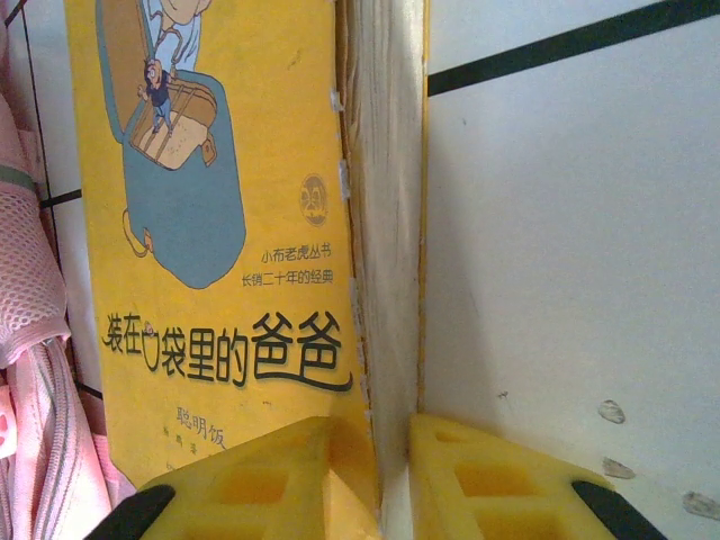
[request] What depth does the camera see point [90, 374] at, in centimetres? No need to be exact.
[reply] 21 cm
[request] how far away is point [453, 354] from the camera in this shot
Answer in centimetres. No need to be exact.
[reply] 9 cm
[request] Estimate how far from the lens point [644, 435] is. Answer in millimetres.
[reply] 69 mm
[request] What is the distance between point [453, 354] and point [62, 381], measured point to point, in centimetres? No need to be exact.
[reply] 20 cm
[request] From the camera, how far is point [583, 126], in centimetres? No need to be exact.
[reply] 7 cm
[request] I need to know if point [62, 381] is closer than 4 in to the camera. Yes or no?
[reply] No
